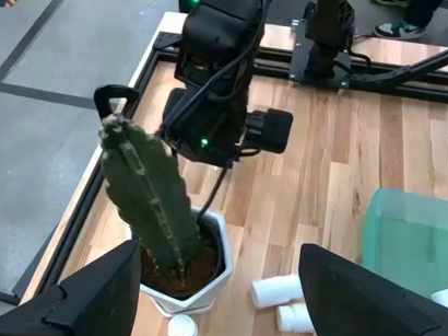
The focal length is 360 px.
> Does moving the gripper forward 800mm result in the fingertips stopping short of the white bottle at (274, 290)?
nope
> So to get the white bottle to the tall green cactus, are we moving it closer to the camera or farther from the camera?
closer
> Which way, left or right, should the white bottle be dragged across the image to reach the tall green cactus?
left
> What's the vertical direction in the image for the gripper to retreat from the white bottle?
up
> I need the image direction: is the tall green cactus up or down from the white bottle in this shot?
up
